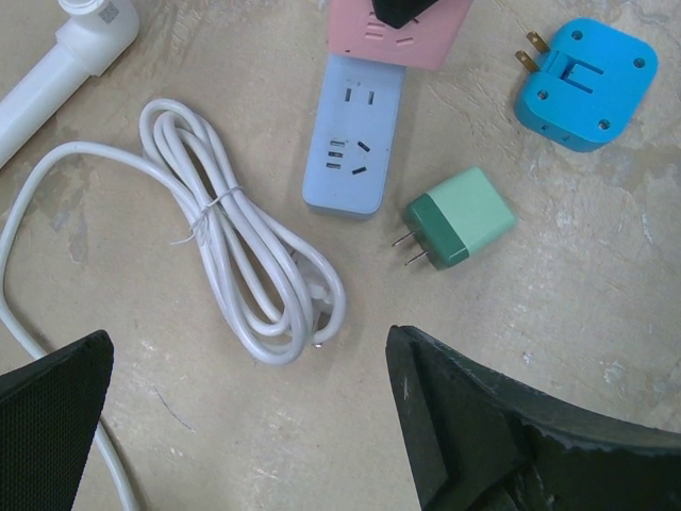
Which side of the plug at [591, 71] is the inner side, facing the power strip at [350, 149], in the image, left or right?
left

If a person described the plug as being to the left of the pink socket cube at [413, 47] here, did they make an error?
yes

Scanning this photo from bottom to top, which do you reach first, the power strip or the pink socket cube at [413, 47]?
the power strip

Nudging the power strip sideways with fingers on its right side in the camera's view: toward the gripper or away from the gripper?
toward the gripper

